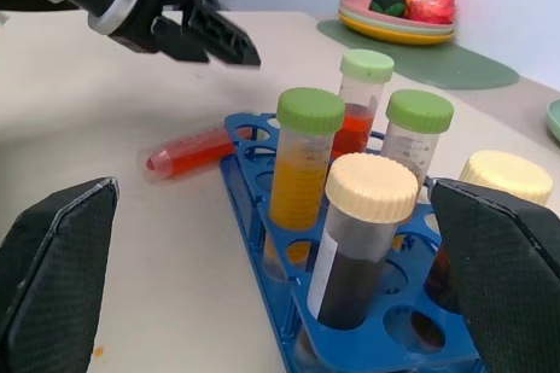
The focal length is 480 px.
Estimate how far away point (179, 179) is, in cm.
37.4
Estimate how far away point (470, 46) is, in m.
0.780
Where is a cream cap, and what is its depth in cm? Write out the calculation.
Position in the image: (371, 187)
Edge pixels: (329, 177), (415, 199)
Span in pixels = sqrt((415 - 329)**2 + (199 - 177)**2) = 89 px
Real span ~ 3.2 cm
Distance from the camera = focal length * real span / span in pixels = 480 * 3.2 / 89 = 17.3 cm
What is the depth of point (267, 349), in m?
0.247
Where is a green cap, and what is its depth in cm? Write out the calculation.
Position in the image: (424, 112)
Edge pixels: (389, 101), (450, 121)
Span in pixels = sqrt((450 - 389)**2 + (121 - 101)**2) = 64 px
Real span ~ 3.3 cm
Distance from the camera = focal length * real span / span in pixels = 480 * 3.3 / 64 = 24.8 cm
